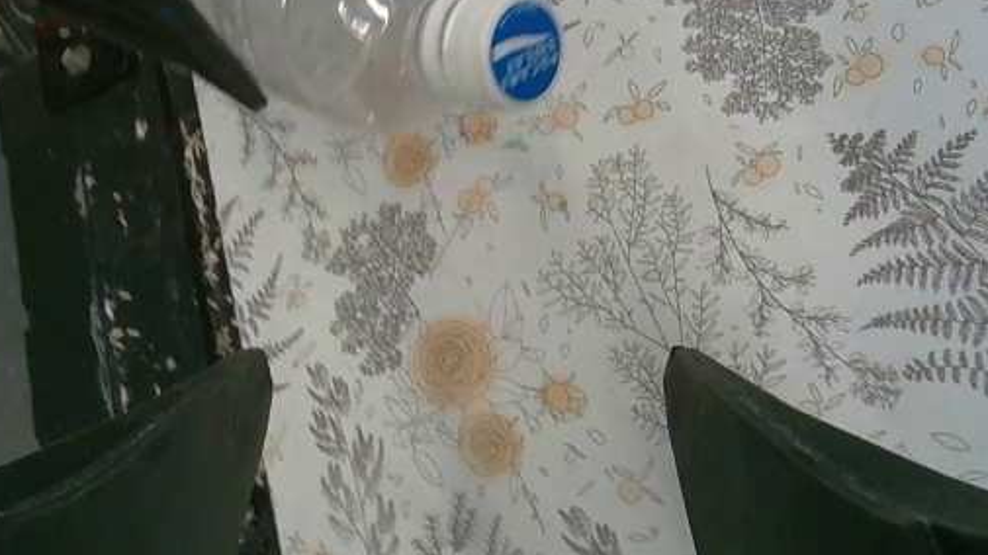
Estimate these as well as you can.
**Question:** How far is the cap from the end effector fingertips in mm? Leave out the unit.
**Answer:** 78

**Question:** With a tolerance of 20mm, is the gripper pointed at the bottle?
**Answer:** No.

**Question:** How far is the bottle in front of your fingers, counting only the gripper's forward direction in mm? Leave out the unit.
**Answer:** 109

